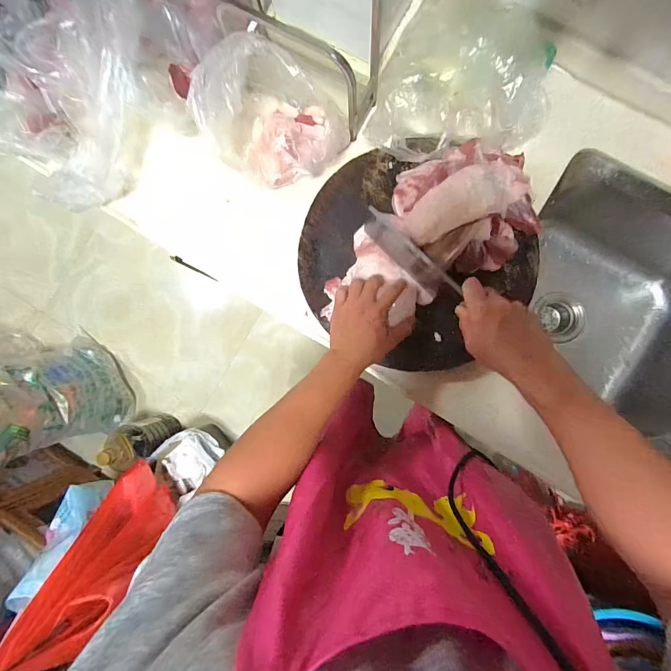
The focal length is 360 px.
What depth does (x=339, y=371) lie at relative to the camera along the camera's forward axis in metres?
0.48

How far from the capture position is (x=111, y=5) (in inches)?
19.48

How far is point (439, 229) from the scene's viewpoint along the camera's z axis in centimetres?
48.2

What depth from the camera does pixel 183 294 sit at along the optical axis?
1.52 meters

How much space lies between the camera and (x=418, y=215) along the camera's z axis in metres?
0.49

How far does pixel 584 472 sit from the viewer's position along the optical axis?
34.0 cm

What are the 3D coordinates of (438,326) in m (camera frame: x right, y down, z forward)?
(0.161, -0.014, 0.568)

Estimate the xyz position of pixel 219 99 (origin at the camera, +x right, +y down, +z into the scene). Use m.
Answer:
(-0.165, -0.335, 0.516)

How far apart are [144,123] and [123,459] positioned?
1067mm

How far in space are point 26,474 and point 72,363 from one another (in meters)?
0.43

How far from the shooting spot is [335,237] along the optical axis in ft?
1.91

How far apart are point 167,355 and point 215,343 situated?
0.22 m

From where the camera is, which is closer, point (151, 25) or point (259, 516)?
point (259, 516)

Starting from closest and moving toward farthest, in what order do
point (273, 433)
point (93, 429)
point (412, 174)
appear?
1. point (273, 433)
2. point (412, 174)
3. point (93, 429)

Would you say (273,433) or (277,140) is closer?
(273,433)

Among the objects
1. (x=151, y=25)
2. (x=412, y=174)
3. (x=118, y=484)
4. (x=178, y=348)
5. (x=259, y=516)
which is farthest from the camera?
(x=178, y=348)

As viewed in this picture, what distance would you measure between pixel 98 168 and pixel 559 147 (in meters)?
0.74

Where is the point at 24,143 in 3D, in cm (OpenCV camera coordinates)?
(-47.4, -29.3, 55.5)

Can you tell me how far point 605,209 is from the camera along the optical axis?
731 mm

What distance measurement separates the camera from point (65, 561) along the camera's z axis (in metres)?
0.89

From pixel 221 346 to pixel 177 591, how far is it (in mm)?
1298

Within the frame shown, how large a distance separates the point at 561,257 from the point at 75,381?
59.23 inches

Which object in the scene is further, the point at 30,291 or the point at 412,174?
the point at 30,291
